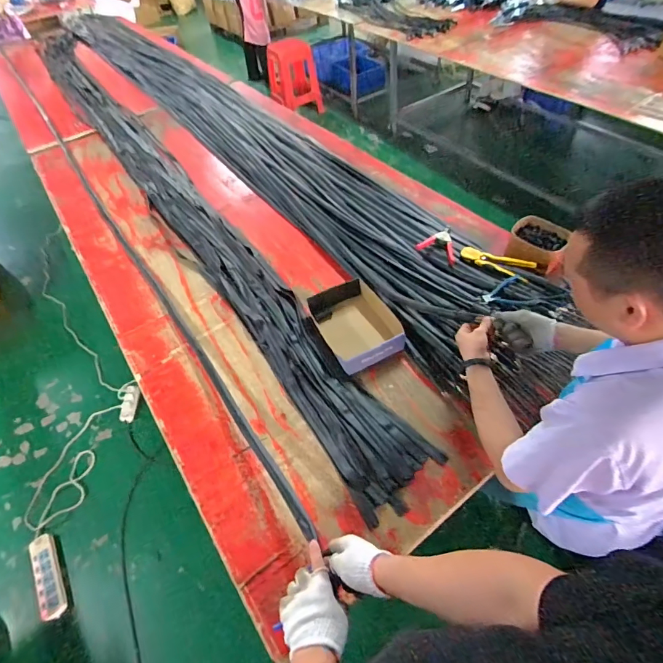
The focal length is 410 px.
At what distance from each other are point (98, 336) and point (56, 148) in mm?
960

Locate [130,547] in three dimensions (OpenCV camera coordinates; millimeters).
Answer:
(-750, 800, 1560)

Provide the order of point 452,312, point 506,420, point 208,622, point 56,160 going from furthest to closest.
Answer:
point 56,160
point 208,622
point 452,312
point 506,420

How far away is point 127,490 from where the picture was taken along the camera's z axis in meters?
1.696

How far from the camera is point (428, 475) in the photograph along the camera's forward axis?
881 mm

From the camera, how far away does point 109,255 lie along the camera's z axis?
1.468m

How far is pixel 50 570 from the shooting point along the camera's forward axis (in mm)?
1508

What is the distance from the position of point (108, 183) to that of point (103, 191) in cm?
5.1

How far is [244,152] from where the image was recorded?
1778 mm

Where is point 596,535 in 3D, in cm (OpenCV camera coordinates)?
(49.9, 38.4, 79.7)

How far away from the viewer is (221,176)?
177.5cm

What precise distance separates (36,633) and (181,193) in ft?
5.379

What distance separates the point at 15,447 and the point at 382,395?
178.4cm

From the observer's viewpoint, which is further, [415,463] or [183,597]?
[183,597]

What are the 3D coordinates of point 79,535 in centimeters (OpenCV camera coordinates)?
(-96.9, 78.0, 160.9)

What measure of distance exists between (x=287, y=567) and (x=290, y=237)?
3.420 feet

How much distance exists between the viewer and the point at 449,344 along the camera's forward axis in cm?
100.6

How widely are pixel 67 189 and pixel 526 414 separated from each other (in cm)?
198.3

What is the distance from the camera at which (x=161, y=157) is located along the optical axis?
1827 mm

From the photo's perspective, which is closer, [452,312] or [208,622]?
[452,312]

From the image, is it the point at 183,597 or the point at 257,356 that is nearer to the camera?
the point at 257,356

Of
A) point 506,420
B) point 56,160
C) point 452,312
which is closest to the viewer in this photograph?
point 506,420

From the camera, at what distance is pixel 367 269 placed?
1.231 meters
